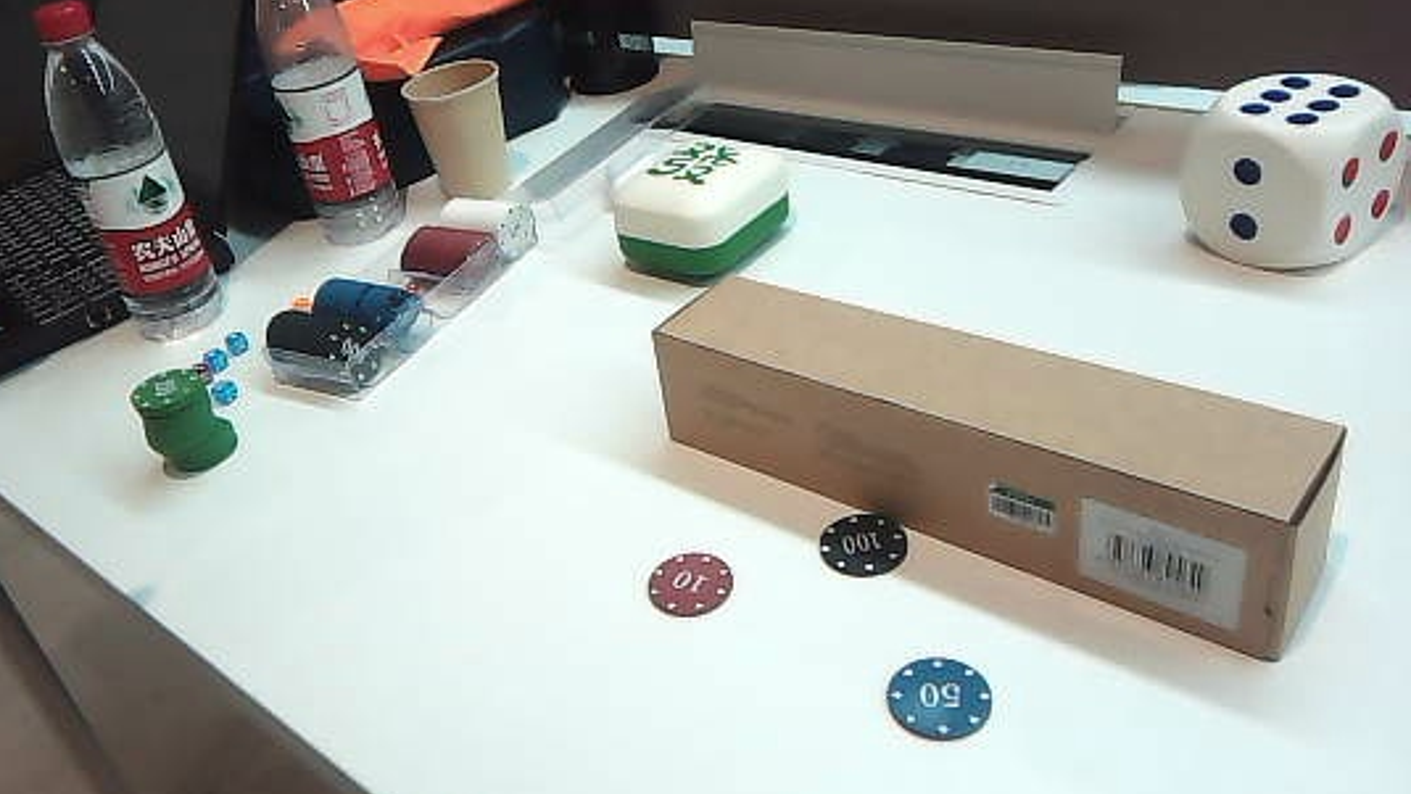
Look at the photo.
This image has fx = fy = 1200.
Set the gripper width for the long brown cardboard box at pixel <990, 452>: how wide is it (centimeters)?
9.2 centimeters
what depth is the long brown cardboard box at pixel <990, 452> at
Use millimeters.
488 millimeters
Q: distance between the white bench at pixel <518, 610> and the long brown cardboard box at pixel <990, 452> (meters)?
0.218 meters
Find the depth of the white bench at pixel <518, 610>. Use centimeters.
54.7 centimeters
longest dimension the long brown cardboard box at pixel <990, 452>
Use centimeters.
29.3 centimeters
